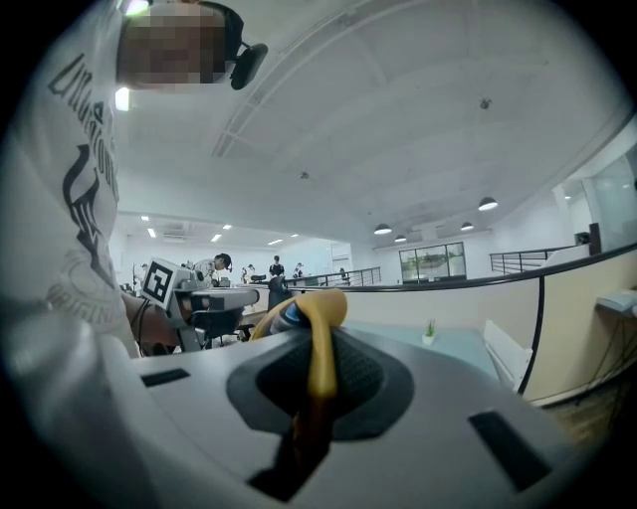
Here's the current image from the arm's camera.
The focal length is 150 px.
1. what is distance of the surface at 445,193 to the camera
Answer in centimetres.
426.8 cm.
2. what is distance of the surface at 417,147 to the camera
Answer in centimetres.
267.1 cm.
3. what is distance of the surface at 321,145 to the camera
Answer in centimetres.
269.7 cm.
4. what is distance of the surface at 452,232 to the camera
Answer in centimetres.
529.0 cm.
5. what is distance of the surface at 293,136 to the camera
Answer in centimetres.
237.1 cm.
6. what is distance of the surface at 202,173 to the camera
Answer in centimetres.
199.9 cm.
